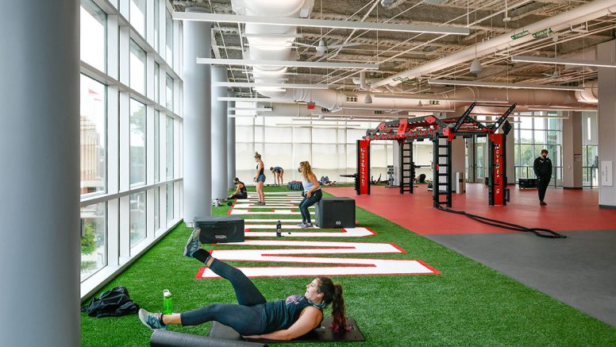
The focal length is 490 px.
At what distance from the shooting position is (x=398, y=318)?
4682 millimetres

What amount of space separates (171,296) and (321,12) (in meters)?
8.05

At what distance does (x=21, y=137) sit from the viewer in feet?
7.68

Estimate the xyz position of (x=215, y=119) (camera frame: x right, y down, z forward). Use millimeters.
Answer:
(-3271, -1913, 17304)

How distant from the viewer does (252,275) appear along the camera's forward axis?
649 centimetres

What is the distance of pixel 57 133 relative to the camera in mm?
2448

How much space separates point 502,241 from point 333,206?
351 centimetres

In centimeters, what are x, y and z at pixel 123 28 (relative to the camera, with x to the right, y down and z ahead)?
(-263, -207, 693)

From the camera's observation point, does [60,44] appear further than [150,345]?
No

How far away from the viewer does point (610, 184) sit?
1481 cm

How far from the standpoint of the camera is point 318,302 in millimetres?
3985

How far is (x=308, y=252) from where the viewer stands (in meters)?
8.04

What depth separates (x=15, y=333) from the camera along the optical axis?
237cm

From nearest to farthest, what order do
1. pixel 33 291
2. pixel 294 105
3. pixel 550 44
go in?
pixel 33 291, pixel 550 44, pixel 294 105

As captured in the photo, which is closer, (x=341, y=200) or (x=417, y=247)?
(x=417, y=247)

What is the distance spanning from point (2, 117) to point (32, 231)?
1.85 feet

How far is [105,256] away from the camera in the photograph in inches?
266

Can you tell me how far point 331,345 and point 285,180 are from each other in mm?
26595

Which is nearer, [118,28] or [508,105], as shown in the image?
[118,28]

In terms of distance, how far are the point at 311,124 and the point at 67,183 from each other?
2794 centimetres

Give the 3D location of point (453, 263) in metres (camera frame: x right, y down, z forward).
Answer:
(2.12, 1.30, 7.19)

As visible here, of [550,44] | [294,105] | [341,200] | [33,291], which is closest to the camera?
[33,291]

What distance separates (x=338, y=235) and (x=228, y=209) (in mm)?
6122
